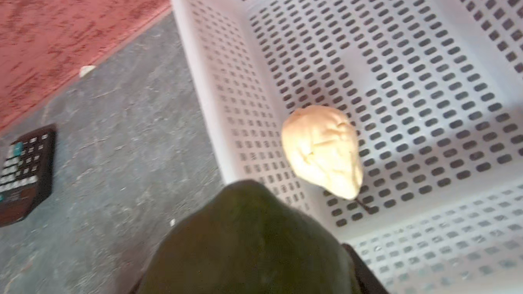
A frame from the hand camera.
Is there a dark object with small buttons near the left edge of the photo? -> Yes, there is.
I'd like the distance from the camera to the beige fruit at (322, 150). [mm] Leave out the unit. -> 211
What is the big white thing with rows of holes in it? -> A plastic basket
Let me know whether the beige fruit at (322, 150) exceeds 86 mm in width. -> Nope
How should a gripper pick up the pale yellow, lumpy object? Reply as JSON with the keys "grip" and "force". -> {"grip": "close around the sides of its wide, rounded part", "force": "gentle, as it may be soft or easily damaged"}
